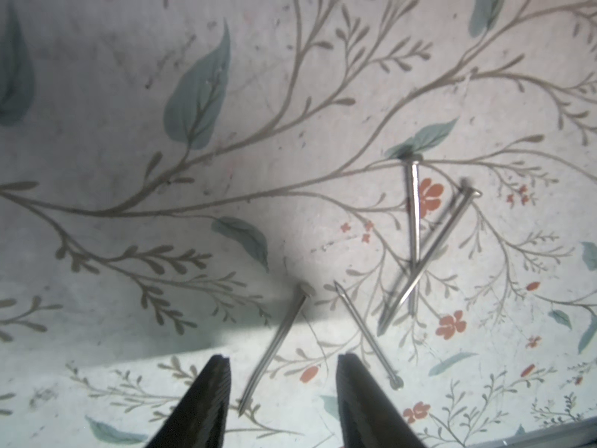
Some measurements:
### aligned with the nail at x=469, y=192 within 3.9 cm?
nope

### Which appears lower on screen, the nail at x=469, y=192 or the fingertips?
the fingertips

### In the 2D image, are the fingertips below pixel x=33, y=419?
nope

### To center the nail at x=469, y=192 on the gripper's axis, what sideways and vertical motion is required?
7.6 cm right, then 5.3 cm up

